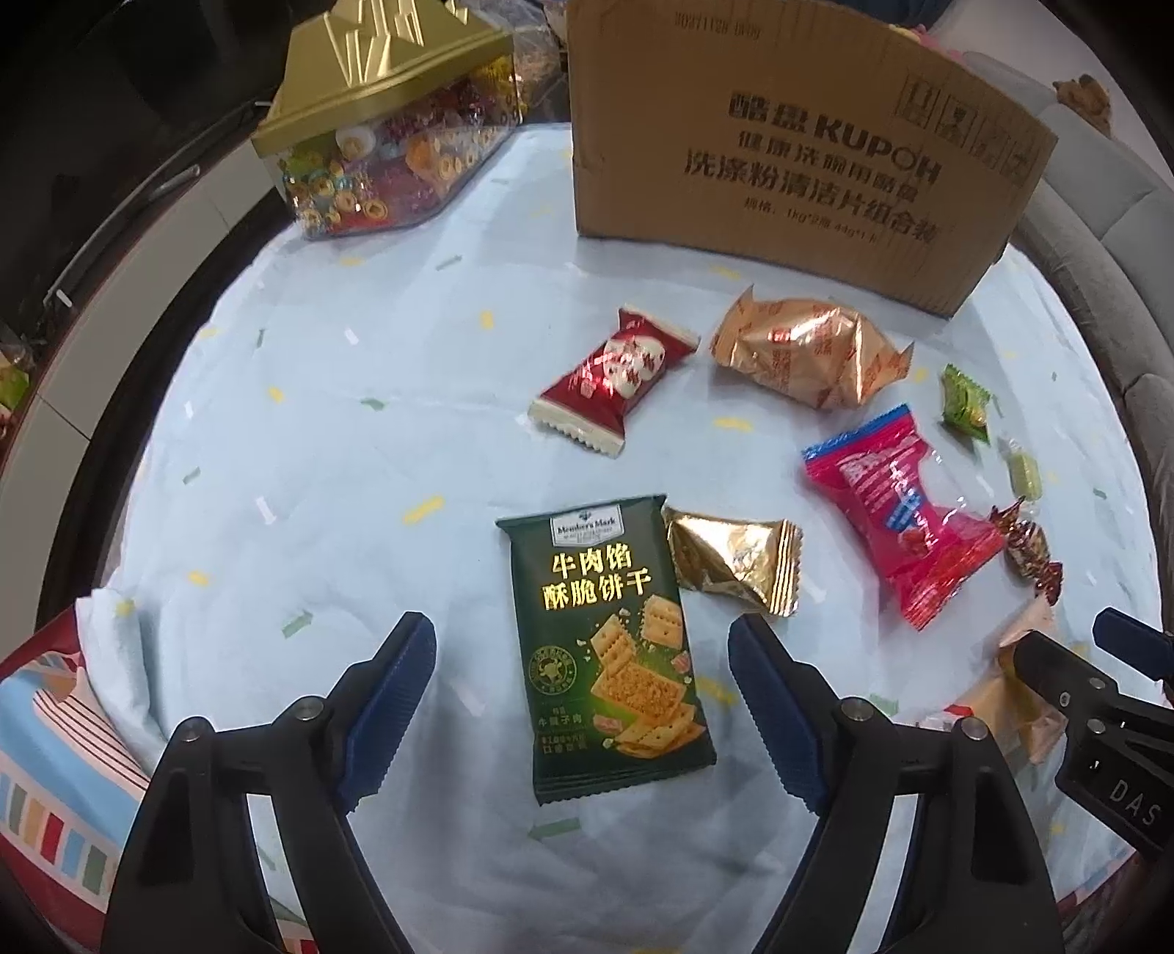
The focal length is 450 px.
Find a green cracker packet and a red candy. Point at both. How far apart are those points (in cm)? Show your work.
Green cracker packet: at (617, 717), depth ≈ 11.2 cm
Red candy: at (588, 402), depth ≈ 15.1 cm
Offset across the image ≈ 9.2 cm
Depth offset = 15.1 - 11.2 = 3.9 cm
Total distance = sqrt(offset across the image^2 + depth offset^2) = sqrt(9.2^2 + 3.9^2) = 10.0 cm
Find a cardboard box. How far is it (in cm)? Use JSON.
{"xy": [735, 173], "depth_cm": 15.6}
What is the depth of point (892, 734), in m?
0.06
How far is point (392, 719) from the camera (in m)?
0.08
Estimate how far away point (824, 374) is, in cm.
14.1
